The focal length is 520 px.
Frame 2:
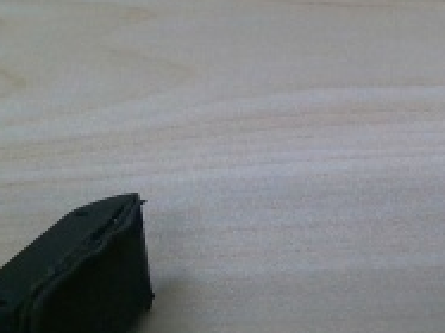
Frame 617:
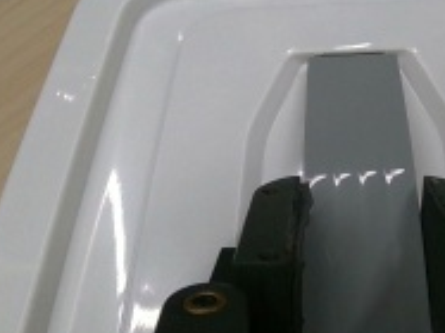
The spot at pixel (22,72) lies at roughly 15in from the camera.
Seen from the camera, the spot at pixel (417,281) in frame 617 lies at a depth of 4in.
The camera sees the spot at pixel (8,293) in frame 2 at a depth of 3in.
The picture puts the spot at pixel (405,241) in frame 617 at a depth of 4in.
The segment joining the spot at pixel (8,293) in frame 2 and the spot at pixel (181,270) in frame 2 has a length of 2in.
